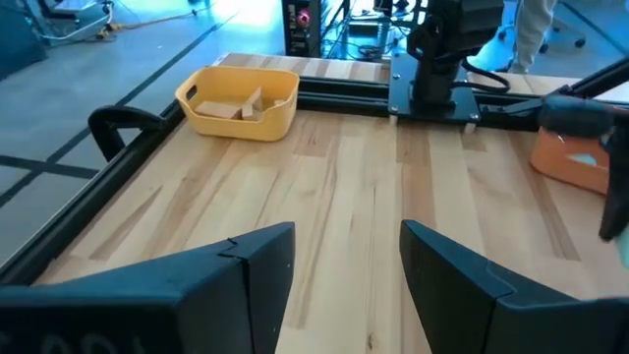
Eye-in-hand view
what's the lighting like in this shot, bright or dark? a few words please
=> bright, with a bluish tint
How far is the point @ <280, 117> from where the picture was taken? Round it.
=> 41 cm
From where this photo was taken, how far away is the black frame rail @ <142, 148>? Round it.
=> 40 cm
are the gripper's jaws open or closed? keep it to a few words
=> open, with a gap between
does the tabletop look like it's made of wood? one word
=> yes
